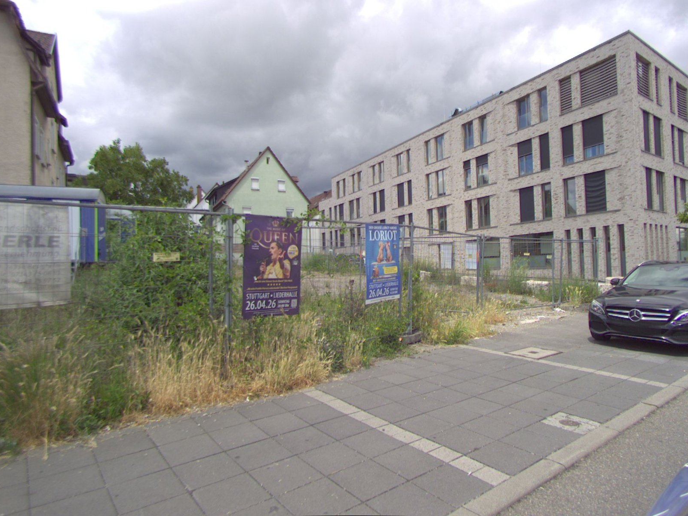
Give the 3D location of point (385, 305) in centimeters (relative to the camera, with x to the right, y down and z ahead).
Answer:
(76, 84, 775)

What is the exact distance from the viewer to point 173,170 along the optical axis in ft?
136

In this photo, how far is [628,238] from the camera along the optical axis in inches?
971

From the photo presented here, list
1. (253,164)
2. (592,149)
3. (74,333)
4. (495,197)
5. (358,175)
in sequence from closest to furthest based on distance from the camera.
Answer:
1. (74,333)
2. (592,149)
3. (495,197)
4. (253,164)
5. (358,175)

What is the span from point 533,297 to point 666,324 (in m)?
7.80

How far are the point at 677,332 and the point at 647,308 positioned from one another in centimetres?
51

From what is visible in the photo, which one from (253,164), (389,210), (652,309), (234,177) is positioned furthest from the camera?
(389,210)

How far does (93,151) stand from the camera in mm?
40259

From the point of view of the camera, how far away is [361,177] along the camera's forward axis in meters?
54.9

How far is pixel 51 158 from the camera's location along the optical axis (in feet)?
71.7

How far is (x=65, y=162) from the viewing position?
27986 mm

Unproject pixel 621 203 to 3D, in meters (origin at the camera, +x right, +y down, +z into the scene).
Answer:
(16.61, -3.11, 25.00)

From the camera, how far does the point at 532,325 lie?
30.2 ft

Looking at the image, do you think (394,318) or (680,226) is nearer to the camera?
(394,318)

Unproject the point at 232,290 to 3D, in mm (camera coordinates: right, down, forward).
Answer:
(-1265, 355, 4901)

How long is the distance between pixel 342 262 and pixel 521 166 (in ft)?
97.8

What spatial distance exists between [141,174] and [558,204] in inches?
1458

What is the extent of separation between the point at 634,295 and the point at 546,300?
268 inches

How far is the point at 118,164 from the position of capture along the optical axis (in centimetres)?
3844

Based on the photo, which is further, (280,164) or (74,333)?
(280,164)

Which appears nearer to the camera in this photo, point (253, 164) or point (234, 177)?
point (253, 164)

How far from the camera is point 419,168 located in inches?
1692

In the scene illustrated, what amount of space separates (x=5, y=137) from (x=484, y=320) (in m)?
17.8
